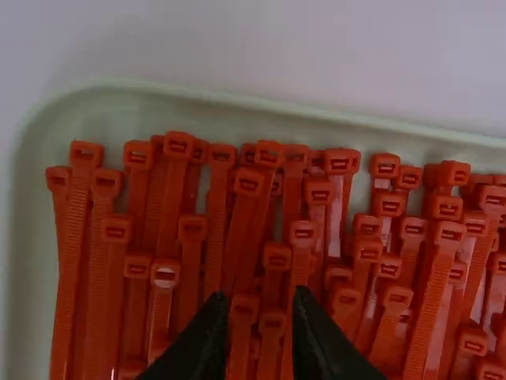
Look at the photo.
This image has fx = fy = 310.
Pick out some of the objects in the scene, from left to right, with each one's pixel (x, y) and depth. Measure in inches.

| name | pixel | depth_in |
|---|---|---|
| red cable tie | [58, 177] | 4.1 |
| red cable tie | [84, 157] | 4.0 |
| red cable tie | [106, 184] | 4.1 |
| white plastic tray | [112, 114] | 4.0 |
| red cable tie | [116, 229] | 4.0 |
| red cable tie | [192, 229] | 4.1 |
| red cable tie | [198, 157] | 4.1 |
| red cable tie | [222, 158] | 4.1 |
| red cable tie | [244, 309] | 4.2 |
| red cable tie | [249, 184] | 4.0 |
| red cable tie | [269, 156] | 4.1 |
| red cable tie | [272, 324] | 4.3 |
| red cable tie | [277, 256] | 4.2 |
| red cable tie | [296, 156] | 4.2 |
| red cable tie | [303, 237] | 4.2 |
| red cable tie | [319, 193] | 4.1 |
| red cable tie | [341, 165] | 4.1 |
| red cable tie | [396, 299] | 4.3 |
| red cable tie | [447, 237] | 4.1 |
| red cable tie | [491, 199] | 4.3 |

